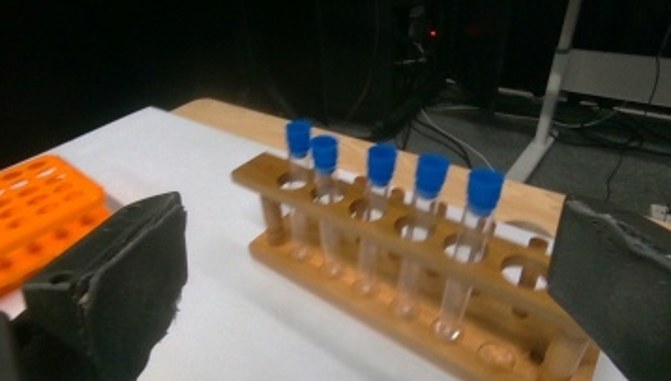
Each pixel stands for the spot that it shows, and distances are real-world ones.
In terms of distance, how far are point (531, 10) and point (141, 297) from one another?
7.020 feet

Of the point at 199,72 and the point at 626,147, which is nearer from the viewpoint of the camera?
the point at 199,72

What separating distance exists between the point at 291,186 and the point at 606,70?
1.532 meters

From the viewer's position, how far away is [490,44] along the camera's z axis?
5.139ft

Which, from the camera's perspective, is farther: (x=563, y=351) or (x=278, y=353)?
(x=278, y=353)

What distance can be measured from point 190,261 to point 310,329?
0.412 ft

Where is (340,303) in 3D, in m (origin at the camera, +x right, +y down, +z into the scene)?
(0.003, 0.078, 0.283)

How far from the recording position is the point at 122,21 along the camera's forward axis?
1.114 meters

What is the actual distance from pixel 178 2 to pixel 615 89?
1.495 meters

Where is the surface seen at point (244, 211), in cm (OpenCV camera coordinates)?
(-8.8, 2.0, 39.2)

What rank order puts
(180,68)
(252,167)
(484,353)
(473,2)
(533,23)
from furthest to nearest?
(533,23) → (473,2) → (180,68) → (252,167) → (484,353)

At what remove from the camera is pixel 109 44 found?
1090mm

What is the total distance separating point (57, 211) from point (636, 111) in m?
2.162

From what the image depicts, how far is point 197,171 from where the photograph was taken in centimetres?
45.8

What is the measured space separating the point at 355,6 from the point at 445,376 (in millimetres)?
1436

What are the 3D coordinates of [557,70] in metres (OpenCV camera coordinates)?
(0.782, -0.423, 1.447)

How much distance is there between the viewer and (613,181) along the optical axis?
4.742ft

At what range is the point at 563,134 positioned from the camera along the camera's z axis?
1721 mm

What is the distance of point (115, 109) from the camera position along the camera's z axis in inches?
45.62

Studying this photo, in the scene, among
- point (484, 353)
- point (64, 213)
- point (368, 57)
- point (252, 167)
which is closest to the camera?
point (484, 353)

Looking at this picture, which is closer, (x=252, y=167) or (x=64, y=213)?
(x=252, y=167)

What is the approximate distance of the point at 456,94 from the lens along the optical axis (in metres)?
2.142

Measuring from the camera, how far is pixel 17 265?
0.316 meters
